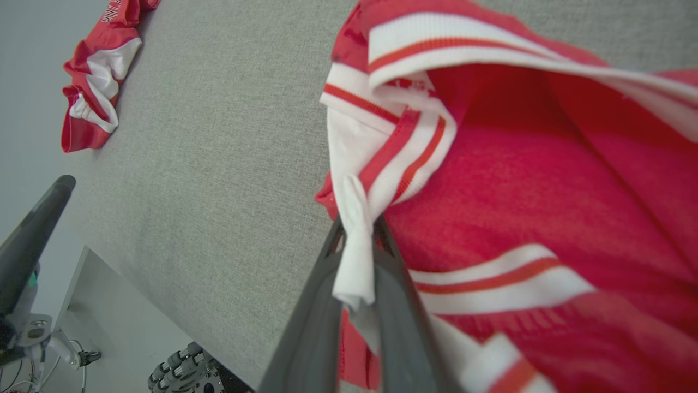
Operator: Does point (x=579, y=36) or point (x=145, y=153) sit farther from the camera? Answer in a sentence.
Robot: The farther one is point (x=145, y=153).
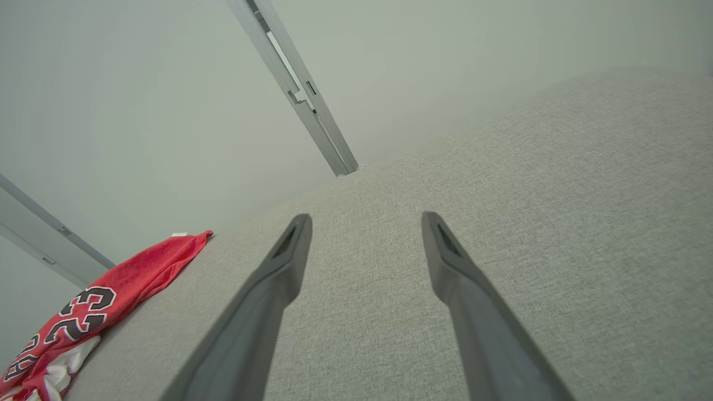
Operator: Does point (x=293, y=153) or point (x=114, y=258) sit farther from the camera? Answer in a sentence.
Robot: The farther one is point (x=114, y=258).
